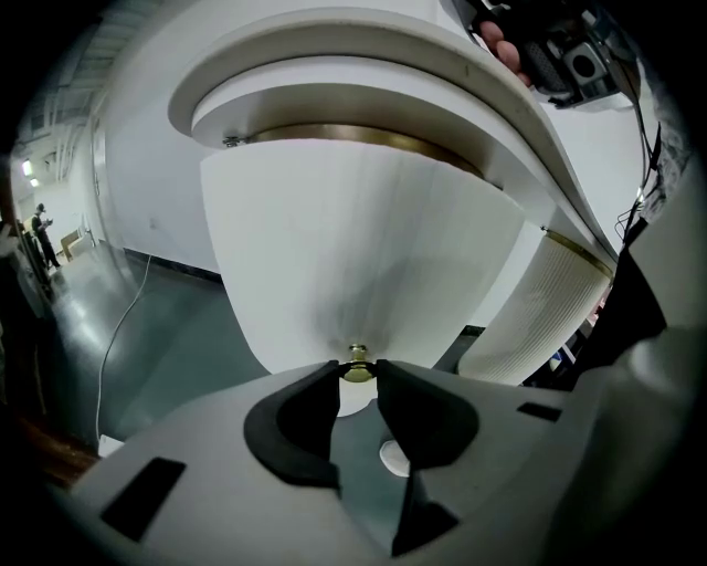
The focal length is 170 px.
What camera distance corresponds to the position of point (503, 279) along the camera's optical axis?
572 mm

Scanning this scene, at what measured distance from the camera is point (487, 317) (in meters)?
0.699

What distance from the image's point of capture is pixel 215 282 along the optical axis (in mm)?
916

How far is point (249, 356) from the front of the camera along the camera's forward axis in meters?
0.633

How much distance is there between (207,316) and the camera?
2.395 feet

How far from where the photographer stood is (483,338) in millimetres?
620

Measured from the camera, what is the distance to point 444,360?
0.774 meters

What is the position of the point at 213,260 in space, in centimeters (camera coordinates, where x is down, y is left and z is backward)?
(-12.3, 87.3, -85.0)

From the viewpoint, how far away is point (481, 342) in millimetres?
630

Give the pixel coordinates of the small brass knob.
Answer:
(356, 354)
